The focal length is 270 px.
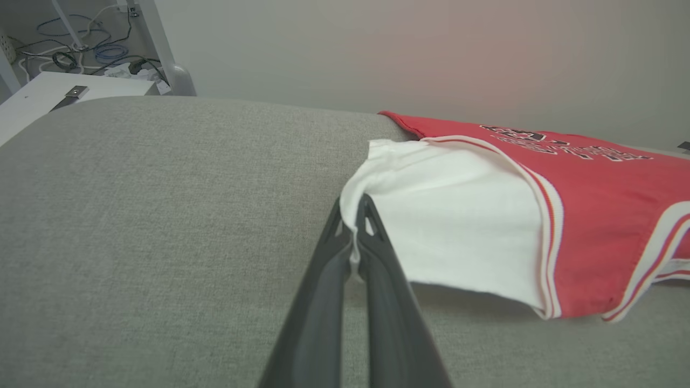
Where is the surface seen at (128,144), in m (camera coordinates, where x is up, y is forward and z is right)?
(0.036, 0.223, -0.187)

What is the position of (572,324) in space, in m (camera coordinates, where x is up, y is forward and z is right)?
(-0.098, 0.176, 0.161)

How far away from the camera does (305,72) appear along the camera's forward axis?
0.492 m

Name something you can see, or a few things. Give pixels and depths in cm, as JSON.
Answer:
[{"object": "pale board", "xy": [54, 88], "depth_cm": 52.6}]

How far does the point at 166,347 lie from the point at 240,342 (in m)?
0.038

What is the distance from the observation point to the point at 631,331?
0.588 ft

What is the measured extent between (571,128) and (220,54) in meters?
0.723

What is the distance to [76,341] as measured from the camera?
130mm

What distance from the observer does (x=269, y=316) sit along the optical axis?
152mm

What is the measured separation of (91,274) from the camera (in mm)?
152

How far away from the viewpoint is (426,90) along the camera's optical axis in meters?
0.503

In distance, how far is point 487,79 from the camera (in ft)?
1.563

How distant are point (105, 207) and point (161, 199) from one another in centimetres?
3.7

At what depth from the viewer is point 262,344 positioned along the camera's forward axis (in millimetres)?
143

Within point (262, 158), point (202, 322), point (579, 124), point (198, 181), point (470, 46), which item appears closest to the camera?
point (202, 322)

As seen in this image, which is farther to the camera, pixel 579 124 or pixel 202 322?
pixel 579 124

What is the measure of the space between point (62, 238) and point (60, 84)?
2.043ft

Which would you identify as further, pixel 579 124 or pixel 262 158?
pixel 579 124
